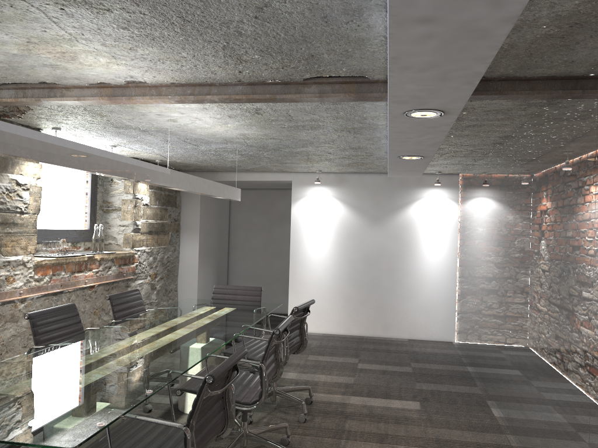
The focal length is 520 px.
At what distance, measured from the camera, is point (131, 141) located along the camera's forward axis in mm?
4787

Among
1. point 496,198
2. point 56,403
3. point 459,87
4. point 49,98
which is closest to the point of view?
point 56,403

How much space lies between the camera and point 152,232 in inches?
252

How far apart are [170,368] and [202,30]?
1.53 metres

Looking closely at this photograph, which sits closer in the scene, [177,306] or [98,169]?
[98,169]

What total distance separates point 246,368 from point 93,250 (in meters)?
2.04

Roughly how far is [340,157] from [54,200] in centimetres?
292

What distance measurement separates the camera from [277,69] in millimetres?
2472

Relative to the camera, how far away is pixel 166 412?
12.6 feet

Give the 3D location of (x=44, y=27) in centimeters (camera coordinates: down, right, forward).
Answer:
(-77, -99, 202)

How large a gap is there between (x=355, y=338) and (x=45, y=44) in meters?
5.28

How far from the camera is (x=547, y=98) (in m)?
2.50

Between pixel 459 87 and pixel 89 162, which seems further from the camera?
pixel 89 162

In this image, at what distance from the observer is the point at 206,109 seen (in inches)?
133

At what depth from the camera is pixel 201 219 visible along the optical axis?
23.8ft

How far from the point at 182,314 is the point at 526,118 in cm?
279

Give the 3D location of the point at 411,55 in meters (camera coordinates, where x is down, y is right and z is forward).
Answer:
(-0.59, 0.39, 1.81)

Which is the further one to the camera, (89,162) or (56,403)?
(89,162)

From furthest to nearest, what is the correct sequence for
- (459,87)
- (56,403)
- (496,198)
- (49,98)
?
(496,198) → (49,98) → (459,87) → (56,403)

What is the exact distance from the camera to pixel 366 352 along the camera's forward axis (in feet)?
19.3

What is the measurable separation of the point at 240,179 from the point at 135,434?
5.07m

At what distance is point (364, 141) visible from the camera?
4.39 metres

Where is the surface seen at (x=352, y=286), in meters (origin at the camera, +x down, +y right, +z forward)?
(0.83, 0.71, 6.84)
